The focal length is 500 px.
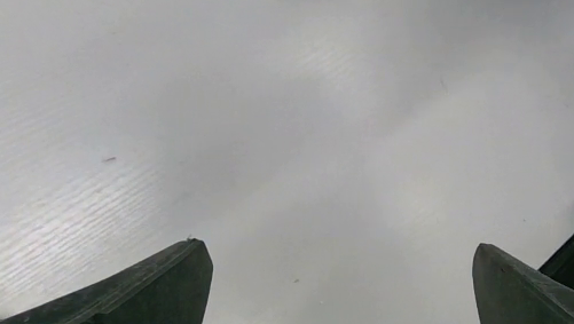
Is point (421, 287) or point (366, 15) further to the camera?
point (366, 15)

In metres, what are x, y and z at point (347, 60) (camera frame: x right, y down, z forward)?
(0.057, -0.092, 0.457)

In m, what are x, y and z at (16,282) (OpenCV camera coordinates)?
(-0.180, 0.082, 0.355)

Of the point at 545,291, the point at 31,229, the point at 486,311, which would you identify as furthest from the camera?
the point at 31,229

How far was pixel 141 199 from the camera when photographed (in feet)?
1.268

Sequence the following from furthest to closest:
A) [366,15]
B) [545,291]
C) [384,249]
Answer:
[366,15] > [384,249] > [545,291]

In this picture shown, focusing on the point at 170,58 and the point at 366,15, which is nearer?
the point at 170,58

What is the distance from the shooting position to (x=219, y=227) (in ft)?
1.305

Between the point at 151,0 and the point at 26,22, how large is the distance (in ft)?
0.290

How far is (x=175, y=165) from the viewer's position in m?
0.398

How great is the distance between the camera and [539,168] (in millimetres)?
498

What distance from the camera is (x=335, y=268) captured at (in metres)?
0.417

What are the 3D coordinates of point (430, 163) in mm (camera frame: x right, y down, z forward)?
(137, 1, 462)

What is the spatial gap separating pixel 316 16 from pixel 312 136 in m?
0.111

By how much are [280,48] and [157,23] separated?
0.325ft

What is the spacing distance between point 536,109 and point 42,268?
1.575ft

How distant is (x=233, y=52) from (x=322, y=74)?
0.259 ft

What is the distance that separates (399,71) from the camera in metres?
0.470

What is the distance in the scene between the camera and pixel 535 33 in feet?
1.742

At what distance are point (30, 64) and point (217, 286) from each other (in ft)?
0.683

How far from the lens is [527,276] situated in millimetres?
102

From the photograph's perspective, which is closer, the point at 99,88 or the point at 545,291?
the point at 545,291

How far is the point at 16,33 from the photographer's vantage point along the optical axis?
0.386m
